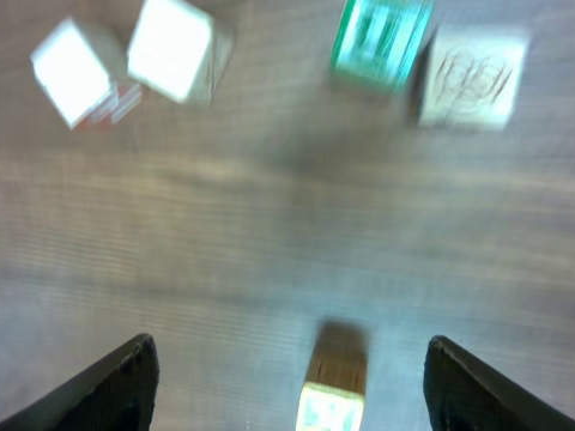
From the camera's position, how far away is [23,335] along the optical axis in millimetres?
260

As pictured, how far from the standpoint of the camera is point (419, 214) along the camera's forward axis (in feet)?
0.591

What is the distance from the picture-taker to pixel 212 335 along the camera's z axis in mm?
224

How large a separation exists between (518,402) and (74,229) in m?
0.234

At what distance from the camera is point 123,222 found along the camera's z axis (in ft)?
0.718

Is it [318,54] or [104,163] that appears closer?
[318,54]

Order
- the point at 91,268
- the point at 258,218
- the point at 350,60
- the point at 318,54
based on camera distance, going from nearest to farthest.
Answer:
1. the point at 350,60
2. the point at 318,54
3. the point at 258,218
4. the point at 91,268

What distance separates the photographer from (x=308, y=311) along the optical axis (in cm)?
20.6

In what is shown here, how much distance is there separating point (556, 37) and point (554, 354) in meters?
0.141

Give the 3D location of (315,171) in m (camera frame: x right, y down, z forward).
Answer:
(0.014, -0.021, 0.187)

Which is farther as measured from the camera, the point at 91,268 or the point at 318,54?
the point at 91,268

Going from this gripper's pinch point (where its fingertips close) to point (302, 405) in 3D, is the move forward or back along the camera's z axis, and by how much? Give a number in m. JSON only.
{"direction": "forward", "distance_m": 0.091}

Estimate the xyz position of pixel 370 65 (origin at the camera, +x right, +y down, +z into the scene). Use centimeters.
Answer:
(3.0, -5.5, 14.1)

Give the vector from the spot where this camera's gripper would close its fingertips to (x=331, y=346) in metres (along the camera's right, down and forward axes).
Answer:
(0.023, 0.036, 0.113)

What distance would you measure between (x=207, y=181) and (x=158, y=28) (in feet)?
0.243

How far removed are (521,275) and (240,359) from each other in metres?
0.153

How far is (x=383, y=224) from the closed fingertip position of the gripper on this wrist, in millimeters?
106

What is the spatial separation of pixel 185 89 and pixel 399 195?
106mm

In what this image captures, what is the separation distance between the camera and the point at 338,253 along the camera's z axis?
0.637 ft

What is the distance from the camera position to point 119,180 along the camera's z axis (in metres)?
0.213

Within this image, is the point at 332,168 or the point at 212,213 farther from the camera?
the point at 212,213

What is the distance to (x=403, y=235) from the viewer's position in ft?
0.605

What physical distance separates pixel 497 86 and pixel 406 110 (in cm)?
4.2

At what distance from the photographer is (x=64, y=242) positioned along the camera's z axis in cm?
23.3

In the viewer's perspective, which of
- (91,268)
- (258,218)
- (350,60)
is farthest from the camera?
(91,268)

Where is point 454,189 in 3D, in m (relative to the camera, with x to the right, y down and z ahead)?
(0.075, -0.012, 0.174)

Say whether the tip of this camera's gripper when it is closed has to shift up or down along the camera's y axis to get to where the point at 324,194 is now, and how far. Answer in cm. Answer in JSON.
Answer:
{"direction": "up", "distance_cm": 4.5}
